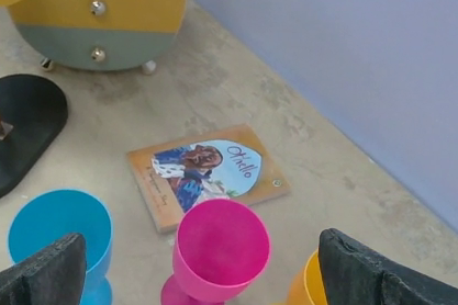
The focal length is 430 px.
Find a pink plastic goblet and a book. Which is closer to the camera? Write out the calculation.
Pink plastic goblet: pixel (222, 240), depth ≈ 42.8 cm
Book: pixel (183, 172), depth ≈ 59.2 cm
Depths: 42.8 < 59.2
Answer: pink plastic goblet
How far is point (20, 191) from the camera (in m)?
0.54
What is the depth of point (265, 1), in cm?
70.6
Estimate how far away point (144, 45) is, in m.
0.62
